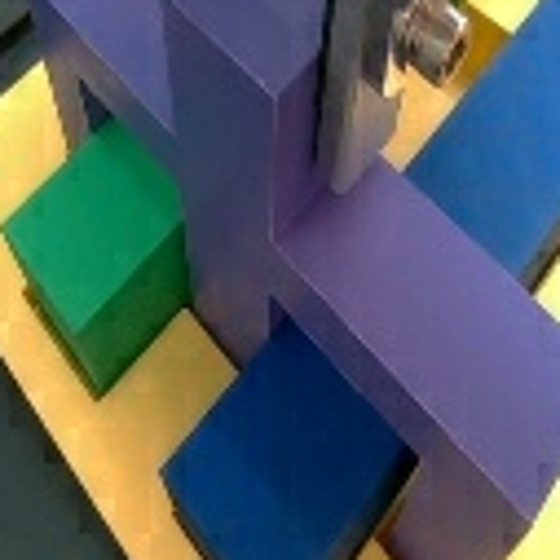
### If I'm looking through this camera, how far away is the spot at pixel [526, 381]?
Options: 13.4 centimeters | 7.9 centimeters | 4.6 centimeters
13.4 centimeters

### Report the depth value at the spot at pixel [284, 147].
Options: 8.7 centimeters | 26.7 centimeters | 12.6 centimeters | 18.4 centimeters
12.6 centimeters

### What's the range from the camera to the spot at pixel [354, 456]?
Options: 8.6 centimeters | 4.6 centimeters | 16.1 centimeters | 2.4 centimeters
16.1 centimeters

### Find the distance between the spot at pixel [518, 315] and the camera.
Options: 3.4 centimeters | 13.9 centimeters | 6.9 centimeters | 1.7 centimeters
13.9 centimeters

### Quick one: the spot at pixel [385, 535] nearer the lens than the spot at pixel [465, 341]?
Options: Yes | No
No

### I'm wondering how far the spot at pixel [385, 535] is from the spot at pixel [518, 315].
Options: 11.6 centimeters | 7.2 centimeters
7.2 centimeters

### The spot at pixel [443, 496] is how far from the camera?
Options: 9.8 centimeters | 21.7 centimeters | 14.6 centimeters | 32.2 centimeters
14.6 centimeters

